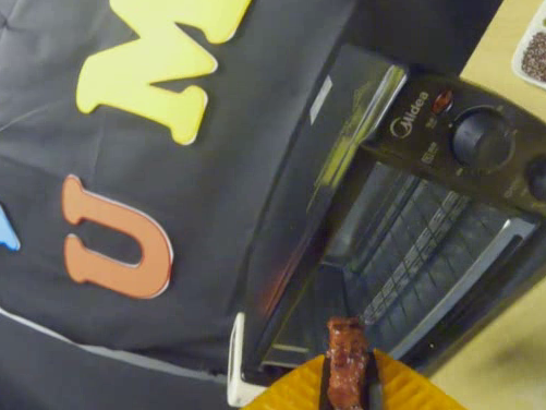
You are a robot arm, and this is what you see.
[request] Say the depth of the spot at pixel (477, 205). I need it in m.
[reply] 0.271 meters
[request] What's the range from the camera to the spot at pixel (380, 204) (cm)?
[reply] 43.5 centimeters
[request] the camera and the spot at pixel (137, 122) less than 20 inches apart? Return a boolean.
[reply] false
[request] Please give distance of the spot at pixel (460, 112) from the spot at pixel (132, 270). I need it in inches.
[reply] 30.9 inches
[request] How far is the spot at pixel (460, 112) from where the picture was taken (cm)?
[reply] 16.0 centimeters
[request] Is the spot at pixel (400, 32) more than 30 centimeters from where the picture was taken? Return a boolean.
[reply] true
